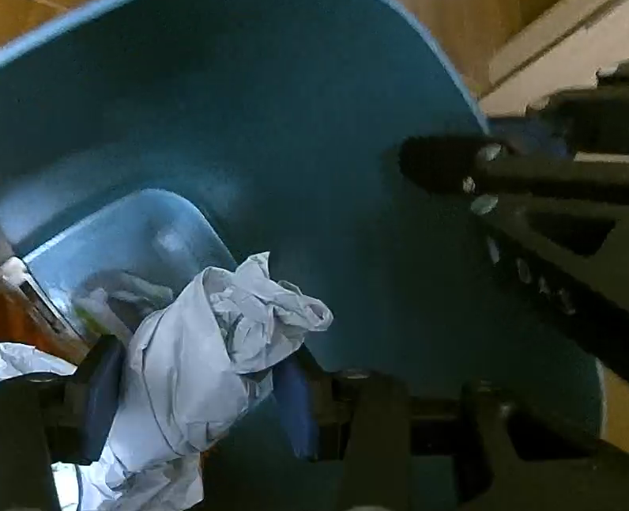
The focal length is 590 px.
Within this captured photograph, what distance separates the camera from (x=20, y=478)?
0.213ft

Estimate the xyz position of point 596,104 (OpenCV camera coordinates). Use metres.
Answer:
(0.101, -0.049, 0.186)

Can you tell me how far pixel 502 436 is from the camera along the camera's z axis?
0.274ft

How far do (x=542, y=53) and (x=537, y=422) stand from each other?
26.43 inches

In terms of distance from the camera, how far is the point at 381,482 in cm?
7.2

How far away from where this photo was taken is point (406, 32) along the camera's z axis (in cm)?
18.5

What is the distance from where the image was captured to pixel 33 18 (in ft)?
1.454

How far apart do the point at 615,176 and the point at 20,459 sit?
15.1 cm

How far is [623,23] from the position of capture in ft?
1.689

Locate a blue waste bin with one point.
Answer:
(244, 60)

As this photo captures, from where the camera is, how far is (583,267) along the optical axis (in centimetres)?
13.0

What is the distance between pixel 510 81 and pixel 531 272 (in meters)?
0.586

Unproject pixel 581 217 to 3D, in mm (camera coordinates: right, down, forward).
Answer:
(70, -8, 142)

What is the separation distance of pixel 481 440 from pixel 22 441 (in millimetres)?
66

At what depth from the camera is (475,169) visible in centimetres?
18.5
